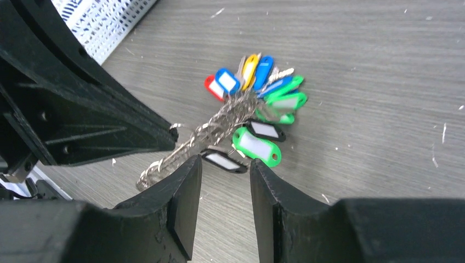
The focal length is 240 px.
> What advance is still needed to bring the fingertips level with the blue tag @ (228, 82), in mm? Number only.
159
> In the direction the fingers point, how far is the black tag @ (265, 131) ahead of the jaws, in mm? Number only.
62
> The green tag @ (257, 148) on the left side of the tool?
No.
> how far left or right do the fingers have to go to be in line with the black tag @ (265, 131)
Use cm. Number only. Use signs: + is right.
3.7
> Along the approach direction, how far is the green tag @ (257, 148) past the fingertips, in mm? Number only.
51
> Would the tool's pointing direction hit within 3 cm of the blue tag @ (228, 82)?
No.
